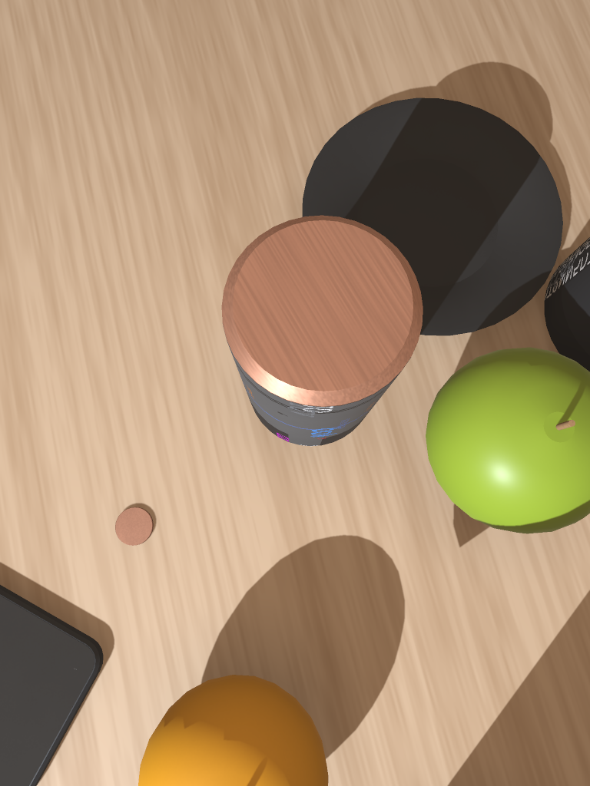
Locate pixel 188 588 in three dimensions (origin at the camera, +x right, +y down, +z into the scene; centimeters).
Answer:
(-5.3, 9.7, 27.8)

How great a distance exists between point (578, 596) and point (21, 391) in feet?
0.999

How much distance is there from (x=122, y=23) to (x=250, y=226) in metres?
0.158

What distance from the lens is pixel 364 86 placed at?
337 millimetres

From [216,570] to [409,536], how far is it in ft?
0.323

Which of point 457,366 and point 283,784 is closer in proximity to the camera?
point 283,784

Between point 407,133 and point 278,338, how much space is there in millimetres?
204

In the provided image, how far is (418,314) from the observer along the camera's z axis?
0.595ft

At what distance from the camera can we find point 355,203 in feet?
1.034

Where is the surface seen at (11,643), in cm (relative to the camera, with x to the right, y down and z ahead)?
(-13.4, 11.8, 26.4)

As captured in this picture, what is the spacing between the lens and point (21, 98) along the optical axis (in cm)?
33.4

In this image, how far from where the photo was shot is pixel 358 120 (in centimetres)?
31.5

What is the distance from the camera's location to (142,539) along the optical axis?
28.0 centimetres

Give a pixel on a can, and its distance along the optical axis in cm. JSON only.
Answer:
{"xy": [319, 325], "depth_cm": 17.8}

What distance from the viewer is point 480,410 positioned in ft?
0.746

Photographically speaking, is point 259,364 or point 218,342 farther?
point 218,342

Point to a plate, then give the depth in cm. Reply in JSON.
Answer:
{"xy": [446, 205], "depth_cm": 31.7}

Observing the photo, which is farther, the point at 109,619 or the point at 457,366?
the point at 457,366

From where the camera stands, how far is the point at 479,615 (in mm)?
276
